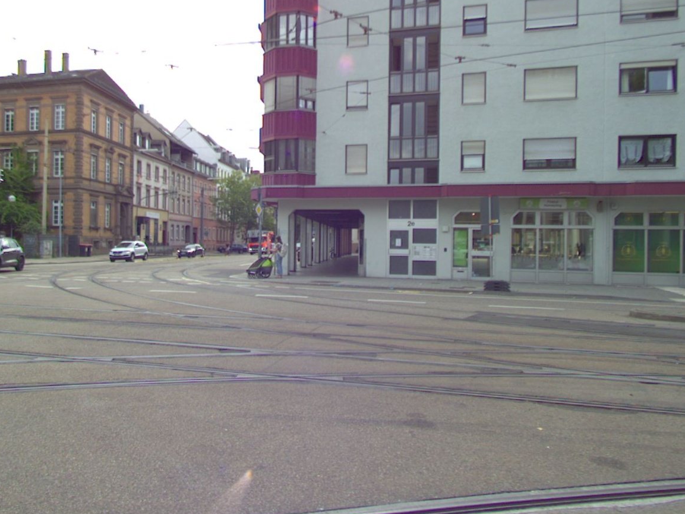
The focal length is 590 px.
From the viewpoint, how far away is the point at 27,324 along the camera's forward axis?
9.33 metres

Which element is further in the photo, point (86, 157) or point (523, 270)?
point (86, 157)

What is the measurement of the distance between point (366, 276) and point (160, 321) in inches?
655

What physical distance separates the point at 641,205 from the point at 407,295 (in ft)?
38.6

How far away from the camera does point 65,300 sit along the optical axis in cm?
1289

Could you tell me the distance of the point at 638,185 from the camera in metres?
23.3

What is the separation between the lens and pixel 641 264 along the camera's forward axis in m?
24.5

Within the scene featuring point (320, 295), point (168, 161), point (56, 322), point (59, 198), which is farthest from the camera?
point (168, 161)

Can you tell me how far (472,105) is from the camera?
25.4 m

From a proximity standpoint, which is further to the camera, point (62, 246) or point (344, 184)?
point (62, 246)

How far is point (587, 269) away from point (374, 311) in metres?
14.8

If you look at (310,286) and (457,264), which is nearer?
(310,286)

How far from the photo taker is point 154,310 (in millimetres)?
11776

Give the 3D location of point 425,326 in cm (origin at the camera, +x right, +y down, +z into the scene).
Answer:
(143, 118, 1081)

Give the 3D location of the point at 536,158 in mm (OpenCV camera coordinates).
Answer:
(7727, -3879, 25044)

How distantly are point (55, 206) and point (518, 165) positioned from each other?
41.7m

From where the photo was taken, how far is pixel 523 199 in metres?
25.0

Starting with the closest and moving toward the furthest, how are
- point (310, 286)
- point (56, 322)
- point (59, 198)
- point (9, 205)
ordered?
point (56, 322), point (310, 286), point (9, 205), point (59, 198)

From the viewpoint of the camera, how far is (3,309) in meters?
11.1

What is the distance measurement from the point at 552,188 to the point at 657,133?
453cm

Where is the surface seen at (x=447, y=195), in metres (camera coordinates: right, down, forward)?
(4.14, -2.43, 24.43)

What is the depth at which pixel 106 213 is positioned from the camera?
55.4 m

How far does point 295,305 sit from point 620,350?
6.72 metres
